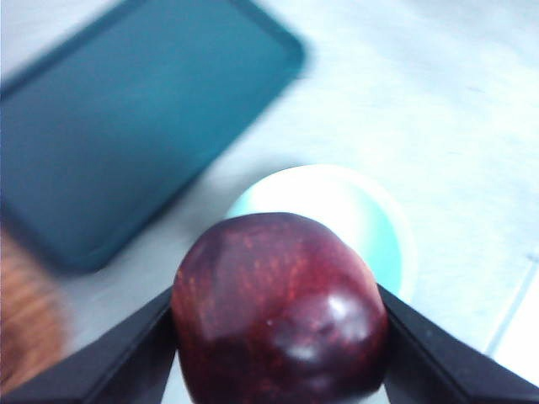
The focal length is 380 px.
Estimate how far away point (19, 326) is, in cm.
22.1
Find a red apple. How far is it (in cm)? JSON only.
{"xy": [280, 315], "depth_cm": 8.6}
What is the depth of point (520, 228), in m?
0.327
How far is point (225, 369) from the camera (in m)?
0.088
